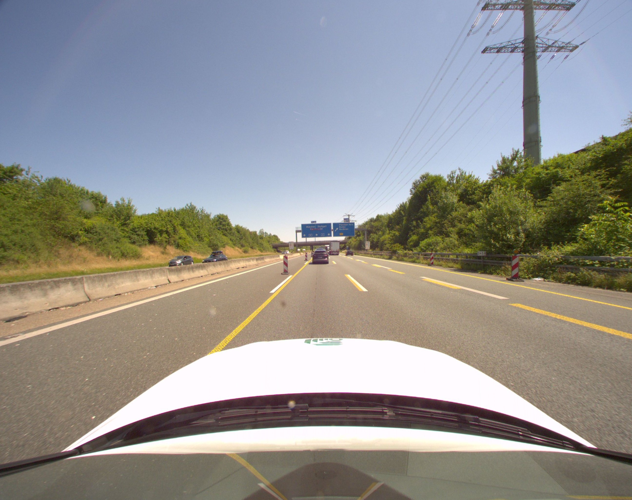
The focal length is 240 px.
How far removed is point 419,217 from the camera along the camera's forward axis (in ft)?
141

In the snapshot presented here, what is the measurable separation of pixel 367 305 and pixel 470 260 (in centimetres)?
1410

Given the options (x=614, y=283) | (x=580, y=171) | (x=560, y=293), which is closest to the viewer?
(x=560, y=293)

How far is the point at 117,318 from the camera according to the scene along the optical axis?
5.51 m

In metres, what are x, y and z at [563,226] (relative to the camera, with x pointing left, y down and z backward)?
(-14.61, -1.32, -14.21)

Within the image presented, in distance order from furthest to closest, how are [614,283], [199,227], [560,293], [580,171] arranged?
[199,227] → [580,171] → [614,283] → [560,293]

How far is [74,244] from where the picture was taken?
30.6m

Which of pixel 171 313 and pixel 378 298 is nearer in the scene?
pixel 171 313

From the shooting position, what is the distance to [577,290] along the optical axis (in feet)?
27.9

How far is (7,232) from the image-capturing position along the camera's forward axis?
23091mm

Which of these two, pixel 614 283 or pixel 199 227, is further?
pixel 199 227

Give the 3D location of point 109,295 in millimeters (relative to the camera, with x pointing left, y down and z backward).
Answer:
(7353, 1602, -8235)

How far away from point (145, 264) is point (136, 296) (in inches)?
1258

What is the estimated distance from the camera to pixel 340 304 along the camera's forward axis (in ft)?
22.0

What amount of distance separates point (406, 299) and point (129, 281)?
10391mm

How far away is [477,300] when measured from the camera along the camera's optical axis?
690cm

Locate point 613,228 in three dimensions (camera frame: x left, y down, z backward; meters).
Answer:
(-12.64, -0.87, -10.21)

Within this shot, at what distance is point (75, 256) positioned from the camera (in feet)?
94.0

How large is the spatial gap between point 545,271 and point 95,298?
18.7 metres

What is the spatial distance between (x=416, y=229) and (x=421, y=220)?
2.95m

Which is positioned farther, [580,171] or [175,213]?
[175,213]

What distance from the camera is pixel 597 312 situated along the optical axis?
545cm

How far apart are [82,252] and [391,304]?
40.2m
